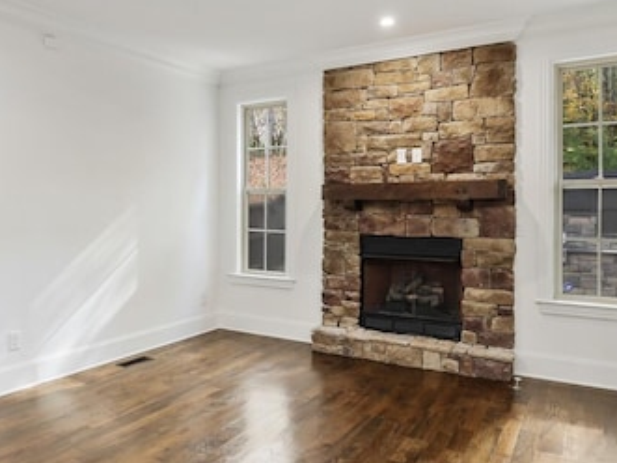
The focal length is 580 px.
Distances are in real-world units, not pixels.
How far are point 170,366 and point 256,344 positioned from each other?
1.04 metres

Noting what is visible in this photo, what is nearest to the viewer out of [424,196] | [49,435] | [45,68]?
[49,435]

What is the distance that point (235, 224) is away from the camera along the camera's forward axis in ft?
19.8

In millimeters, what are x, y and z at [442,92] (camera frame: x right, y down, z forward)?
(1088, -1159, 4949)

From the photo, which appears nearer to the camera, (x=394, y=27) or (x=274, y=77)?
(x=394, y=27)

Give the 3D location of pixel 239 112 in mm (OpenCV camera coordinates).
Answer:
(-748, -1251, 6005)

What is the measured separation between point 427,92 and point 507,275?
1.63 m

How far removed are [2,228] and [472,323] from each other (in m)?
3.68

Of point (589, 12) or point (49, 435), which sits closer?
point (49, 435)

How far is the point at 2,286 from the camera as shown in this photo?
12.5ft

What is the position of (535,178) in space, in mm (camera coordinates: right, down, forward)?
(1707, -411, 4663)

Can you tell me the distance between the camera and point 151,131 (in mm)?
5173

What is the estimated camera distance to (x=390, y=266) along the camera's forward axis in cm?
540

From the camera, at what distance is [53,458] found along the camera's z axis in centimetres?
290

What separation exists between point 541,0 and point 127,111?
3.30m

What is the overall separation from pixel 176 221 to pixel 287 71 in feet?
5.98

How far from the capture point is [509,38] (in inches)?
184

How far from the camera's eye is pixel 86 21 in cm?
419

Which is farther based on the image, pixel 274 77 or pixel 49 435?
pixel 274 77

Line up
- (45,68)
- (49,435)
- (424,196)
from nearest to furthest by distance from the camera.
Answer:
(49,435)
(45,68)
(424,196)

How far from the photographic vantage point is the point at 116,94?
4.76m

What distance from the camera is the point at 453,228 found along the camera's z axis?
4955 mm

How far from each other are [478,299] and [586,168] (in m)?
1.27
